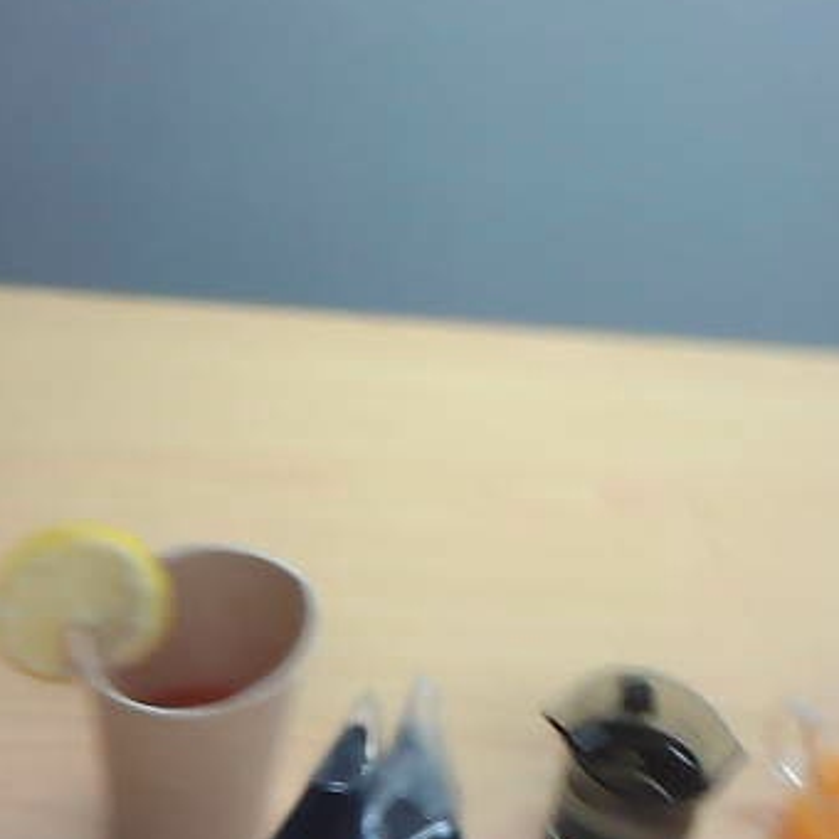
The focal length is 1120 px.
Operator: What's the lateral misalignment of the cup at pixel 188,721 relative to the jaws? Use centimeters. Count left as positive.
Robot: 7.9
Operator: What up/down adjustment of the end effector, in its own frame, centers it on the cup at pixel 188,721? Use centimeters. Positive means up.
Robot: -18.0
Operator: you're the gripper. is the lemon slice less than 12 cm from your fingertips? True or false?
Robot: false
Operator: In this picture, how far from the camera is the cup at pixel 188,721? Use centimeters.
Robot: 32.6
